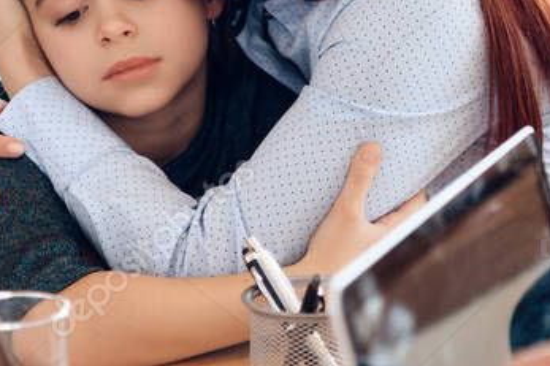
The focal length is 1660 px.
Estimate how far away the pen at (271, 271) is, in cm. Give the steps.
Edges: (246, 238), (296, 314)
Real size parallel to the image plane ~ 5.8 cm
Size in pixels = sqrt((296 - 246)**2 + (314 - 238)**2) = 91 px
Depth = focal length * real size / size in pixels = 1660 * 5.8 / 91 = 105.8 cm
